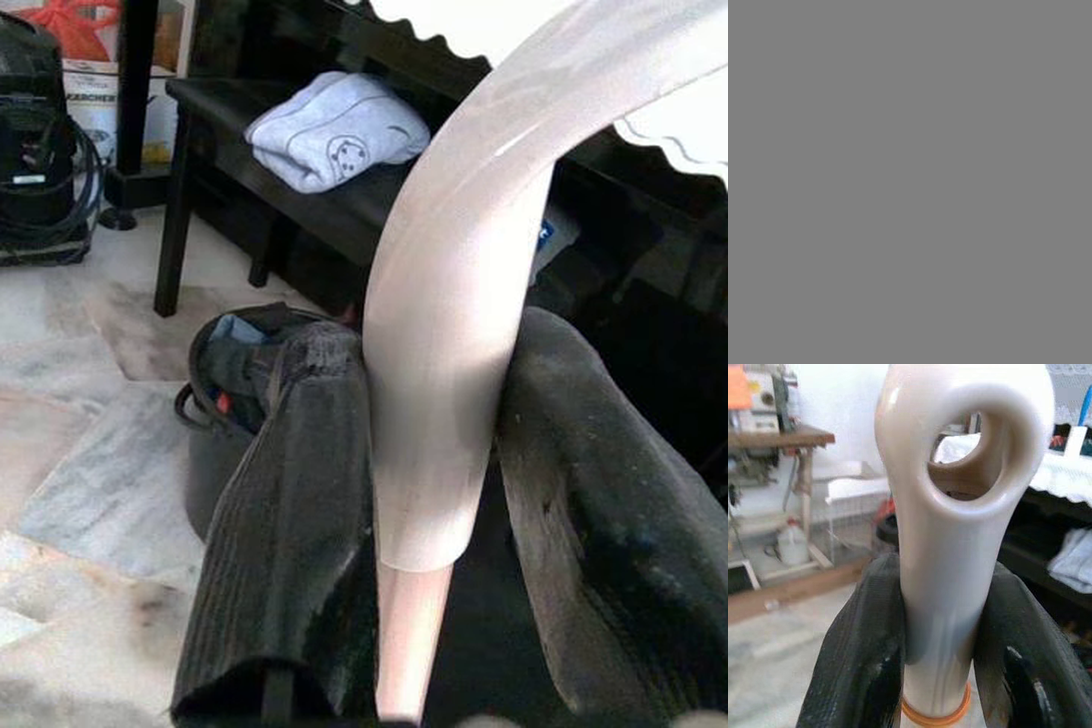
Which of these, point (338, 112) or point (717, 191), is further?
point (338, 112)

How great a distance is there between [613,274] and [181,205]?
0.701m

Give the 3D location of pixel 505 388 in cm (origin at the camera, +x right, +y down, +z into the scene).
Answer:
(2.0, 0.3, 8.6)

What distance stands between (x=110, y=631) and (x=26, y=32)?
960 mm

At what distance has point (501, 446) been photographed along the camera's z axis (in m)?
0.088

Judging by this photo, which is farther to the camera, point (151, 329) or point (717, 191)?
point (151, 329)

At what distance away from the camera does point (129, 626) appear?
0.733m

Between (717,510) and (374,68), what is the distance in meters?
0.903

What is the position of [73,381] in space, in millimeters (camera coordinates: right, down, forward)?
(-465, 27, 977)

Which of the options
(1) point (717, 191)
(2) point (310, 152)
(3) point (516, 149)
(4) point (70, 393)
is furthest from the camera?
(4) point (70, 393)

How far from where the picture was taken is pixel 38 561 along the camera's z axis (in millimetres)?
758

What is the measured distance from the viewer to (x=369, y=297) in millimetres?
84

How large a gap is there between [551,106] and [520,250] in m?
0.018

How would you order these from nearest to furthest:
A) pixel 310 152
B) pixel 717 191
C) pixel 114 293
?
pixel 717 191, pixel 310 152, pixel 114 293

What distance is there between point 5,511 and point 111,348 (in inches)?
13.74

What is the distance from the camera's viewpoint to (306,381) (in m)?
0.078

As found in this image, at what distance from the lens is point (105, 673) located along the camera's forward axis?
69.0 cm

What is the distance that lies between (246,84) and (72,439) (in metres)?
0.619

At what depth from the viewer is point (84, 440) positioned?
90.1 centimetres

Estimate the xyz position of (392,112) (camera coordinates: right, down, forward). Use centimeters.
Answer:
(4.0, -34.6, 83.2)

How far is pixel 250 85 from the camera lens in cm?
97.8

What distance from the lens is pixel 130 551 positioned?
0.803m

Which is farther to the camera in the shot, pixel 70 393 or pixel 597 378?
pixel 70 393
